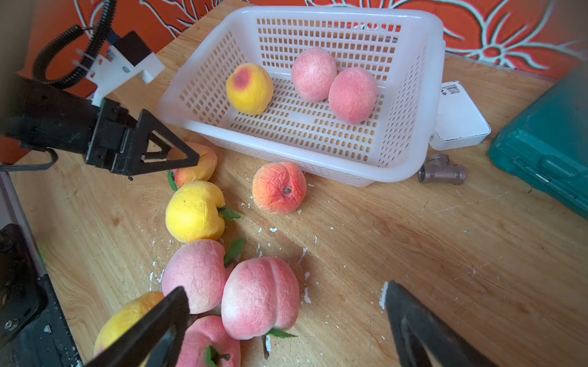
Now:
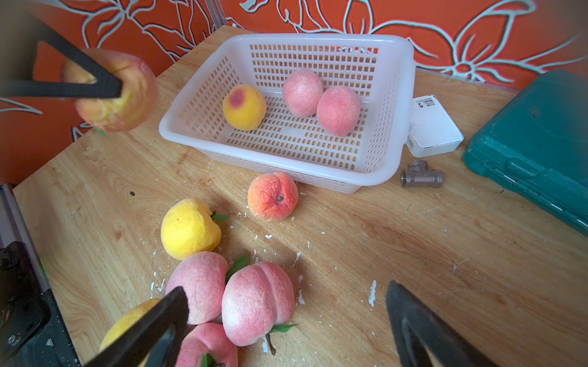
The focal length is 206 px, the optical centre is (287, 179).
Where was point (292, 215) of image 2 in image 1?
[299, 208]
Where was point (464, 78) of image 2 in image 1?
[492, 63]
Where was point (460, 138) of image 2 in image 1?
[487, 130]
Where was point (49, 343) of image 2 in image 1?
[46, 329]
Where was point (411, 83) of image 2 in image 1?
[440, 66]
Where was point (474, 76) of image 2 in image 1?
[503, 61]
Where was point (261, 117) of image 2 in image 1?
[268, 100]
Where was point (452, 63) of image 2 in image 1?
[480, 46]
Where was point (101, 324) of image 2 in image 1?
[99, 313]
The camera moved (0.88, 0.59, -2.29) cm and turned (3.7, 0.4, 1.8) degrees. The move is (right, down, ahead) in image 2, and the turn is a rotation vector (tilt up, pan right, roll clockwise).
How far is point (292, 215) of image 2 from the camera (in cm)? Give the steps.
Same point in image 1: (299, 208)
Lens distortion: small
With the camera's turn undone = (299, 208) rotated by (-3.7, -0.4, -1.8) degrees = (299, 221)
Parallax in x = 299 - 292 = 7 px, too small to triangulate
Depth ≈ 32.4 cm
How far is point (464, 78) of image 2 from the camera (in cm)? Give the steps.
Same point in image 1: (492, 63)
Lens distortion: small, but non-square pixels can throw off triangulation
Depth ≈ 41.6 cm
